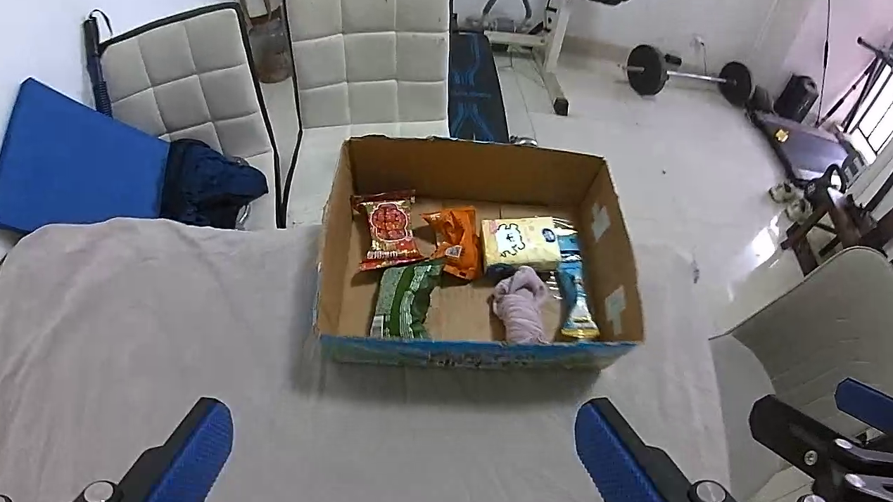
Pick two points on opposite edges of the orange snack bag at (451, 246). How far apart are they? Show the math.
Actual size ≈ 8.5 cm
Edges: (448, 209), (454, 275)
Size in pixels = √((454 − 448)² + (275 − 209)²) = 66 px
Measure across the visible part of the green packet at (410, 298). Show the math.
Actual size ≈ 6.0 cm
Edges: (379, 291), (430, 303)
Size in pixels = √((430 − 379)² + (303 − 291)²) = 52 px
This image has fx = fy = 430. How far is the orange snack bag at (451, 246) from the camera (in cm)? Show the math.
Depth = focal length × actual size / size in pixels = 430 × 8.5 / 66 = 55.4 cm
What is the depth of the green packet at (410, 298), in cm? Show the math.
Depth = focal length × actual size / size in pixels = 430 × 6.0 / 52 = 49.6 cm
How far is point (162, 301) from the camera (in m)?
0.529
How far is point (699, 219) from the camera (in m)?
1.555
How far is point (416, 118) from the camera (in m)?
1.143
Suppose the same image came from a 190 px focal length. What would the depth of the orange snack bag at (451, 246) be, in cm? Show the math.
Depth = focal length × actual size / size in pixels = 190 × 8.5 / 66 = 24.5 cm
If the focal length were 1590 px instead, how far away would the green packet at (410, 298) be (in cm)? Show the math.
Depth = focal length × actual size / size in pixels = 1590 × 6.0 / 52 = 183.5 cm
